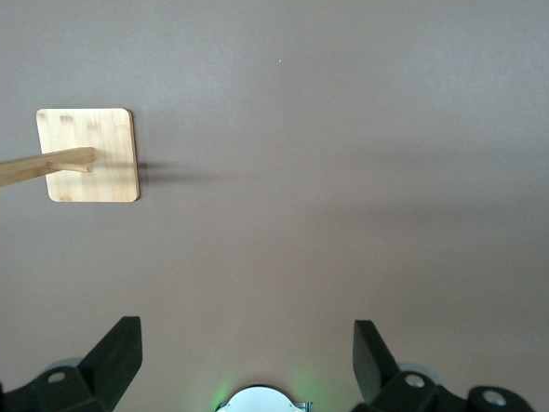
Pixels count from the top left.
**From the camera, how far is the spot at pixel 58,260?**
67.8 cm

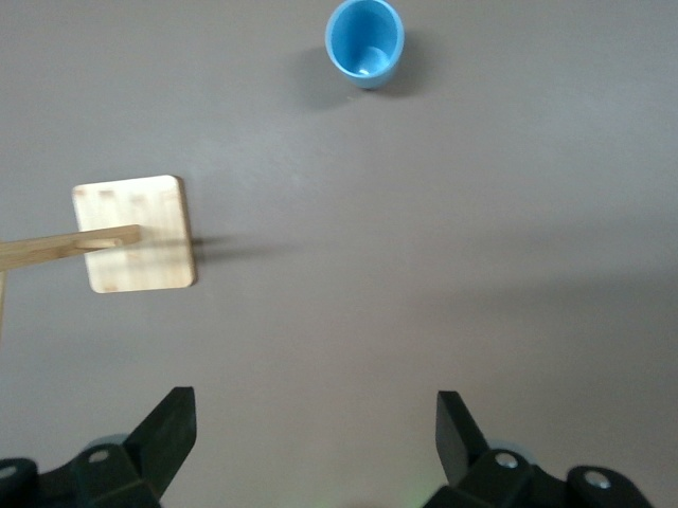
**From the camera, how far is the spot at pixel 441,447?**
14.2 cm

